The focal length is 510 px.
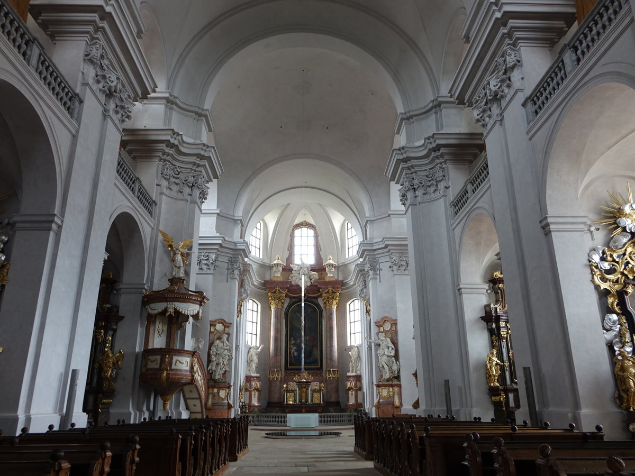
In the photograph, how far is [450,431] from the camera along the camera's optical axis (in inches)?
205

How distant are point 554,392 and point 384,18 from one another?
10290mm

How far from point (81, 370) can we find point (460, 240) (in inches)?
305

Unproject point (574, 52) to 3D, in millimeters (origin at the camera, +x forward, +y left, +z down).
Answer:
(6520, -3291, -2376)

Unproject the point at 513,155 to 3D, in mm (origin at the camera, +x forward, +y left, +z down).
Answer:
(7934, -3048, -1283)

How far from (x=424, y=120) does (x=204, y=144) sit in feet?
18.5

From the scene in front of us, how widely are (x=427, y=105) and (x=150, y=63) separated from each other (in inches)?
275

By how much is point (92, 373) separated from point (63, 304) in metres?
3.98

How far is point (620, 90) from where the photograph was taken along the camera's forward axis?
20.2ft

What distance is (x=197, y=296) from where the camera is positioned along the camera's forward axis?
10641 millimetres

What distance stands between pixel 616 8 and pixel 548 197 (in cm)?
243

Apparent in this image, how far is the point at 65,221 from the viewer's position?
23.0ft

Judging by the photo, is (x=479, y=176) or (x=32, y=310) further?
(x=479, y=176)

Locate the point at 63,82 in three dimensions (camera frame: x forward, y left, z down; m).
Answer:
(7.14, 3.57, -2.18)

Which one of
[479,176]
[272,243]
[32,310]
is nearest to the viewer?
[32,310]

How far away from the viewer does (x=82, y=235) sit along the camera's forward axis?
298 inches

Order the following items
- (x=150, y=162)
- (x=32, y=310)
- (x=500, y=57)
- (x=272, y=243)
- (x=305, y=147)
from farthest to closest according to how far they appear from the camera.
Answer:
(x=272, y=243), (x=305, y=147), (x=150, y=162), (x=500, y=57), (x=32, y=310)

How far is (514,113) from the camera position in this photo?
26.0ft

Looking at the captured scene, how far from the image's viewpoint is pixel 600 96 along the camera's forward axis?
20.4 ft

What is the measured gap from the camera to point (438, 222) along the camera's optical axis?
478 inches

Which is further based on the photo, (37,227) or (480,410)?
(480,410)

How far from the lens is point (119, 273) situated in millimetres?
11219
